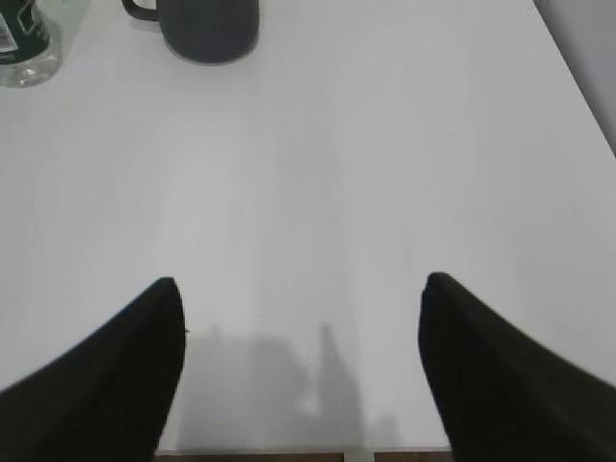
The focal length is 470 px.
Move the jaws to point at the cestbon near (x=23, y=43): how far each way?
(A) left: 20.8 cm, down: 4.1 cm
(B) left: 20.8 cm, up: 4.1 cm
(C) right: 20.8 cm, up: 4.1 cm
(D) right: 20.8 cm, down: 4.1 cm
B
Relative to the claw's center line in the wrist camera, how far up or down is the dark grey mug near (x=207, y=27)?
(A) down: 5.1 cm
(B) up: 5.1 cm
B
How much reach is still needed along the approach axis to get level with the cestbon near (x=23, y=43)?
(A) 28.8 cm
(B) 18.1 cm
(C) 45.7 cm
A
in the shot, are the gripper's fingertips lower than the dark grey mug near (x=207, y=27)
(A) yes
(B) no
A
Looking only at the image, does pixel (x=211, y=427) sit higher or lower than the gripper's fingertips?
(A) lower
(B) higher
A
